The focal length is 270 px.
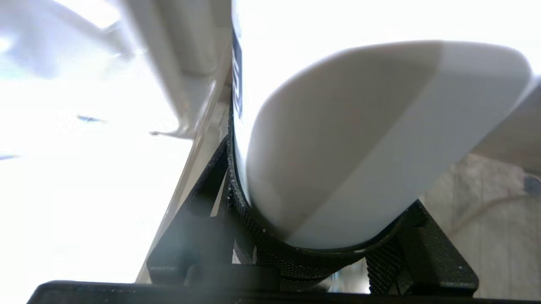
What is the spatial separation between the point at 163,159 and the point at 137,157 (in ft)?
0.112

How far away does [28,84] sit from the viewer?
26.7 cm

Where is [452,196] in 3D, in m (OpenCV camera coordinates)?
(0.538, 0.136, 0.787)

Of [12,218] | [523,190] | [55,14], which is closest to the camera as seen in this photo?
[55,14]

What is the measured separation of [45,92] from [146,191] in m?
0.148

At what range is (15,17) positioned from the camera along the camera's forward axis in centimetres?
18.6

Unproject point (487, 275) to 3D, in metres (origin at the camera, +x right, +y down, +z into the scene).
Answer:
(0.570, 0.328, 0.693)

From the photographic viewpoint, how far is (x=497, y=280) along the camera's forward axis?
2.265ft

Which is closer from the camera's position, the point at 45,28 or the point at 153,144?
the point at 45,28

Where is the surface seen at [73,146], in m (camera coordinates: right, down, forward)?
(-0.260, -0.006, 0.354)

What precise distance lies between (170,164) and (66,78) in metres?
0.141

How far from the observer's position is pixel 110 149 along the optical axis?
351 mm

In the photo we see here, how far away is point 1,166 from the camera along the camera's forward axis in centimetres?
36.4

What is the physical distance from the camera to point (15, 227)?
0.388 meters

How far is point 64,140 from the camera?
354 mm

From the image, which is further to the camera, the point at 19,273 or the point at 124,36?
the point at 19,273

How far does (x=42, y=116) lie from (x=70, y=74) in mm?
132

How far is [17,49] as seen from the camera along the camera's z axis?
21.9 cm

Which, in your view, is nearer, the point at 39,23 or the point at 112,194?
the point at 39,23

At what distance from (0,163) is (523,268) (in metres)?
1.135

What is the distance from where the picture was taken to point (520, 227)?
0.753 meters

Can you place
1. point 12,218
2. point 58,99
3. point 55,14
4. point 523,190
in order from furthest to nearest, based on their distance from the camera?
1. point 523,190
2. point 12,218
3. point 58,99
4. point 55,14

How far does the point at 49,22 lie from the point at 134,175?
0.197 m
